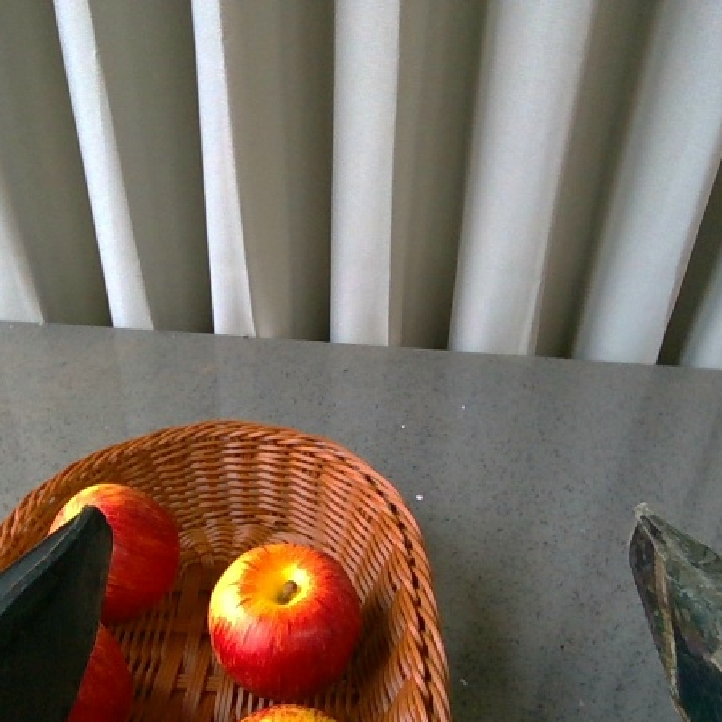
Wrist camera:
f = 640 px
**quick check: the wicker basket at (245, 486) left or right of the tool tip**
Left.

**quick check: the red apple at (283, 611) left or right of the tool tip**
Left.

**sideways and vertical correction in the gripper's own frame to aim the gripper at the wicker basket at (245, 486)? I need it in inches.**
Left by 2.0 in, then down by 7.9 in.

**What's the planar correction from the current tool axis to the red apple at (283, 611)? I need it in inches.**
Left by 0.8 in, then down by 6.3 in.

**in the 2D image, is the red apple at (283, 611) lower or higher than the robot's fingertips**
Lower.

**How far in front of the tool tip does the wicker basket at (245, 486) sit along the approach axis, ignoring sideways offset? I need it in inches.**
Approximately 10.6 in.

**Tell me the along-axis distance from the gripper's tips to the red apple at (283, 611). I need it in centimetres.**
Approximately 12.4 cm.

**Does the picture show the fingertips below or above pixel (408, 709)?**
Above.

